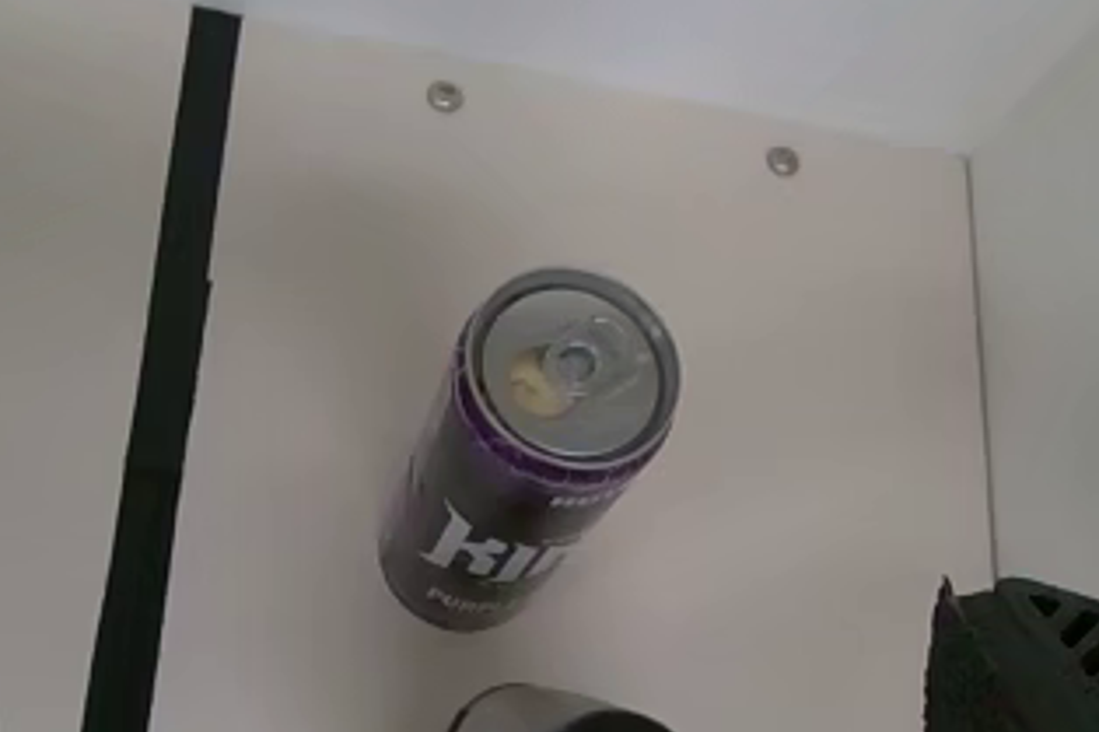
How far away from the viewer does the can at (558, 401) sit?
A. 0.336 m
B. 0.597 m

A.

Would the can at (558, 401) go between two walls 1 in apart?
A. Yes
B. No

B.

